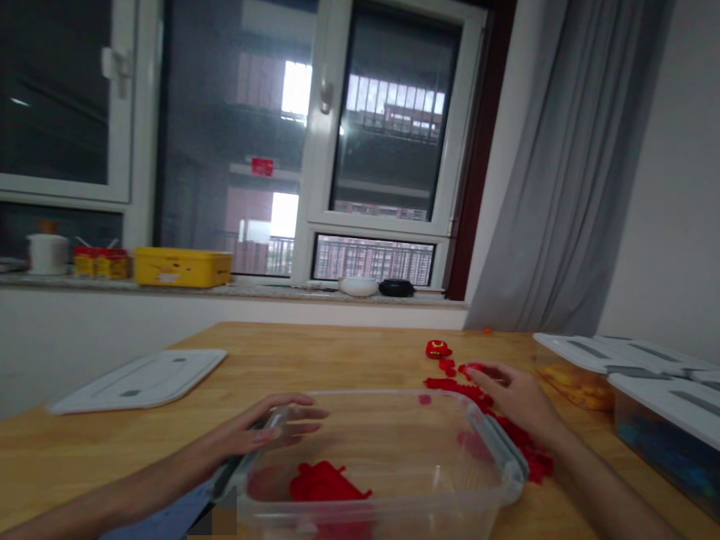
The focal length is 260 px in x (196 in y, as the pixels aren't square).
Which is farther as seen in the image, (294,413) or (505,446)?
(294,413)

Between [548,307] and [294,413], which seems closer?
[294,413]

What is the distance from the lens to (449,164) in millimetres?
1025

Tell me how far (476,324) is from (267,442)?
90.0 cm

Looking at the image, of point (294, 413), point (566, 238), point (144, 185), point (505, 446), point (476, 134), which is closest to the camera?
point (505, 446)

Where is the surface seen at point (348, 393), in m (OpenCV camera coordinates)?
(-0.018, 0.320, 0.511)

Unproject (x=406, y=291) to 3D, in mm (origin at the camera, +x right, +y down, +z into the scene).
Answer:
(184, 109, 979)

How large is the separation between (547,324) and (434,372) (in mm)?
671

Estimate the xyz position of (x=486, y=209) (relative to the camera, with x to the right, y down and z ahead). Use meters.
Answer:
(0.478, -0.305, 0.898)

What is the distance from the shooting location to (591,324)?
860 millimetres

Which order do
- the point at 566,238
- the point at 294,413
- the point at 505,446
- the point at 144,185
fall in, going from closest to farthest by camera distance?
the point at 505,446, the point at 294,413, the point at 566,238, the point at 144,185

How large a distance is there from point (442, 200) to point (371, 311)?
2.183ft

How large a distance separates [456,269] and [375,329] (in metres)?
0.43

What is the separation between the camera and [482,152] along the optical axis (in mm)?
906

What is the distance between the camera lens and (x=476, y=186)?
912 mm

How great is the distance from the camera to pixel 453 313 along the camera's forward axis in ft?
3.11

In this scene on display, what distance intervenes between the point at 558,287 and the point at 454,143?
889 mm

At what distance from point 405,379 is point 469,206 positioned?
2.682 ft

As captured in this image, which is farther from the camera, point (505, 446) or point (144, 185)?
point (144, 185)

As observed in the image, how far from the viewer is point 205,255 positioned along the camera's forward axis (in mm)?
952

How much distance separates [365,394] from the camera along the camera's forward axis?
0.50 m

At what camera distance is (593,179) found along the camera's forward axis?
0.78m

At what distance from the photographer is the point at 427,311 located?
3.094 ft
